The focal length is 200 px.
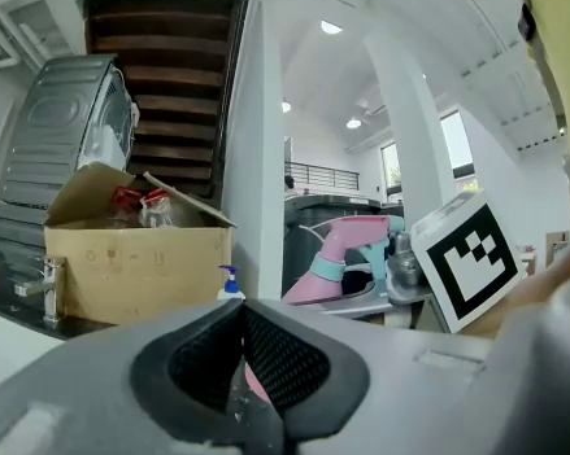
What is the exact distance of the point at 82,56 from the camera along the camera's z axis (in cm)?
42.7

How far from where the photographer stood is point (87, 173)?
0.35m

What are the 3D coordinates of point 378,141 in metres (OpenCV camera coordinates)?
(3.705, -3.163, 7.079)

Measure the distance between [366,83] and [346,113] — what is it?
1331mm

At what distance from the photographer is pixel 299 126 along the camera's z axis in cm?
648.2

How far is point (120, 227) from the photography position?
57.3 cm

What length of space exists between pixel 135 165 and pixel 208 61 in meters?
1.42

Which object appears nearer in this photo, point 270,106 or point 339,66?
point 270,106

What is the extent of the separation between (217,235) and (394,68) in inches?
58.77

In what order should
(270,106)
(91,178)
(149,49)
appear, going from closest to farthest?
(91,178) → (270,106) → (149,49)

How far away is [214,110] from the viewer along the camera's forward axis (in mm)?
1535

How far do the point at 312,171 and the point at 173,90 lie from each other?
6.15 metres

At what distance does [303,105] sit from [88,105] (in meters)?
5.93

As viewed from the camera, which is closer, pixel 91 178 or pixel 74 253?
pixel 74 253

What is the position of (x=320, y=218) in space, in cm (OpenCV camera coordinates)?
(17.2, -4.3, 97.5)

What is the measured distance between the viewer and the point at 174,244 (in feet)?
1.34

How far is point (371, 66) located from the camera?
389.6cm

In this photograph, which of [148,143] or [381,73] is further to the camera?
[148,143]

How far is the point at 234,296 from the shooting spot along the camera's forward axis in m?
0.39

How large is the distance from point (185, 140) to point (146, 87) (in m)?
0.68

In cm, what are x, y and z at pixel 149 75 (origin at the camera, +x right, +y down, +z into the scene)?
(-107.0, -128.2, 109.3)

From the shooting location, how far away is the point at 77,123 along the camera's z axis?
47.2cm

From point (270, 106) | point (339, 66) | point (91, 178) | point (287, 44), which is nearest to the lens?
point (91, 178)
